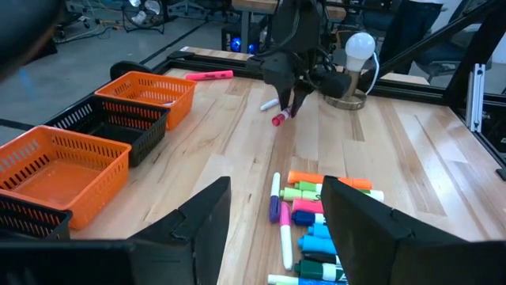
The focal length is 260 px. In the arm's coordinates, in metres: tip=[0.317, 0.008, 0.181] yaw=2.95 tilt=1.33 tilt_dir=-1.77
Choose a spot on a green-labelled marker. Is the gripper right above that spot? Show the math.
Green-labelled marker: pixel (310, 269)
Where the gripper would land: below the image
Gap right in the image ~ 0.051 m
Gap up in the image ~ 0.068 m
Image right, in the arm's axes = (cos(yaw), sin(yaw)) = (cos(2.95), sin(2.95)) = (-0.982, 0.190)
Image up, in the arm's axes = (-sin(yaw), cos(yaw)) = (-0.190, -0.982)
Move = gap right * image right + gap up * image up = 0.051 * (-0.982, 0.190) + 0.068 * (-0.190, -0.982) = (-0.063, -0.057) m
New position = tip + move = (0.317, 0.008) + (-0.063, -0.057) = (0.254, -0.049) m
Length of the move = sqrt((-0.063)**2 + (-0.057)**2) = 0.085 m
Lined up (within 0.02 m)? 0.085 >= 0.02, so no
